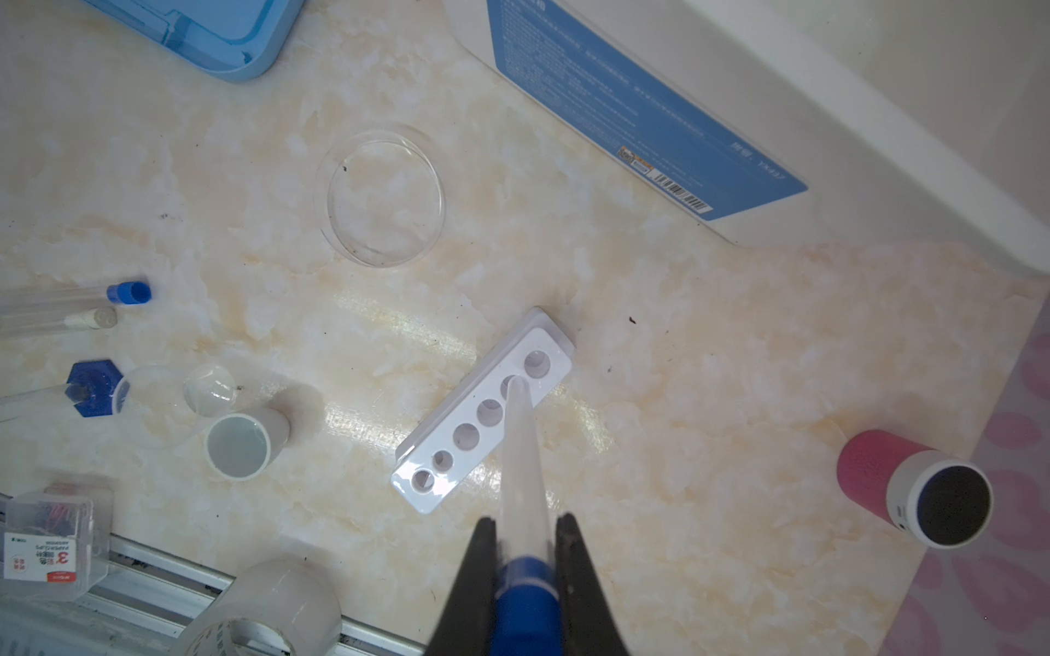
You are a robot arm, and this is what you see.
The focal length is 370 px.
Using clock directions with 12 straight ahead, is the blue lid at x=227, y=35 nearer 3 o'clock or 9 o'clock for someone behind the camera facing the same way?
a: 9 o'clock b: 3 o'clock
a
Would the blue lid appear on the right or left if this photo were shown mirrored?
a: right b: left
a
